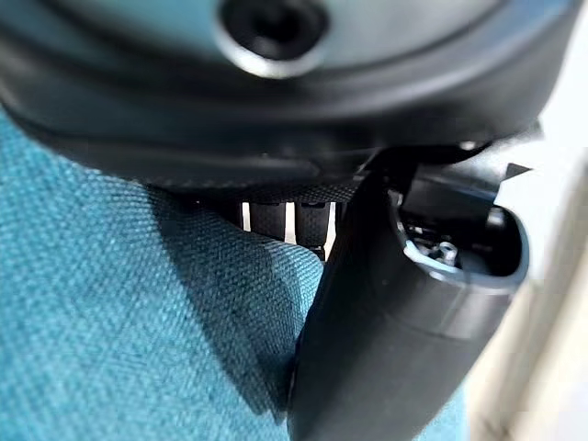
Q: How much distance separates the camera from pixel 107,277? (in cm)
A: It's 6cm away.
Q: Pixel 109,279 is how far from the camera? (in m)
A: It's about 0.06m away.
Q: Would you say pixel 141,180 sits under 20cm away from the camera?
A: Yes
